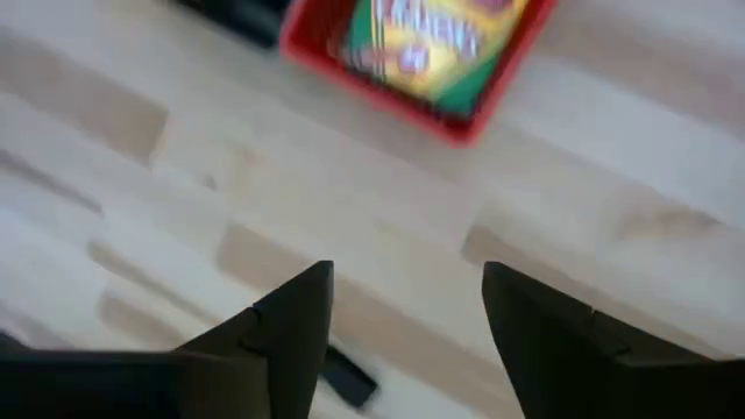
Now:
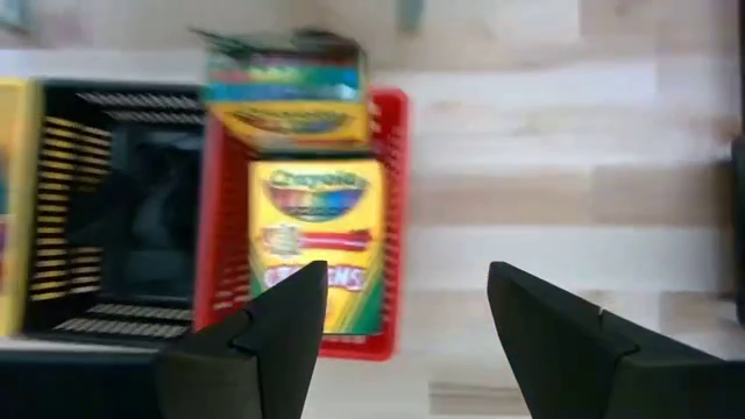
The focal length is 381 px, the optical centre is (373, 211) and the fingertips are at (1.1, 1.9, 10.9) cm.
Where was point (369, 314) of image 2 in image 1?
[466, 89]
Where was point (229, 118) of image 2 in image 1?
out of view
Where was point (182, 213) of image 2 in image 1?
out of view
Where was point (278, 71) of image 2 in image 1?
out of view
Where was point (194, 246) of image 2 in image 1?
out of view
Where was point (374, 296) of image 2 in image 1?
[479, 71]
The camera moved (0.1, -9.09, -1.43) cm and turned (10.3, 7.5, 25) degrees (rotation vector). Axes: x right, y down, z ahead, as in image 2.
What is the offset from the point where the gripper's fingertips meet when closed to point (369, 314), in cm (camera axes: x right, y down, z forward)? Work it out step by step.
Same point in image 1: (466, 89)
Lens distortion: small
With the camera's turn undone = (466, 89) rotated by (-10.3, -7.5, -25) degrees = (371, 145)
Disparity in y = 145 - 314 = -169 px
Pixels from centre = 145 - 211 = -66 px
Depth = (focal length * move down - pixels from centre * move ahead) / disparity = (381 * (-9.09) - (-66) * (-1.43)) / (-169) = (-3463.29 - 94.38) / (-169) = -3557.67 / (-169) = 21.1 cm
Right of the camera = (x - centre x) * depth / focal length = (369 - 373) * 21.1 / 381 = -0.2 cm
Down from the camera = (y - centre y) * depth / focal length = (314 - 211) * 21.1 / 381 = 5.7 cm
Offset = (right, down, depth) - fingertips = (-0.2, 5.7, 21.1) - (1.1, 1.9, 10.9) = (-1.3, 3.8, 10.2) cm
Would the fingertips close on that exact spot? no
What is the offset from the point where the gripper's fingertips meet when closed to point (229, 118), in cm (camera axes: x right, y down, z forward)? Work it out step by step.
Same point in image 1: out of view, so can't triangulate
Estimated depth: about 18.5 cm
Right of the camera = (x - centre x) * depth / focal length = (229 - 373) * 18.5 / 381 = -7.0 cm
Down from the camera = (y - centre y) * depth / focal length = (118 - 211) * 18.5 / 381 = -4.5 cm
Offset = (right, down, depth) - fingertips = (-7.0, -4.5, 18.5) - (1.1, 1.9, 10.9) = (-8.1, -6.4, 7.6) cm
Would the fingertips close on that exact spot? no
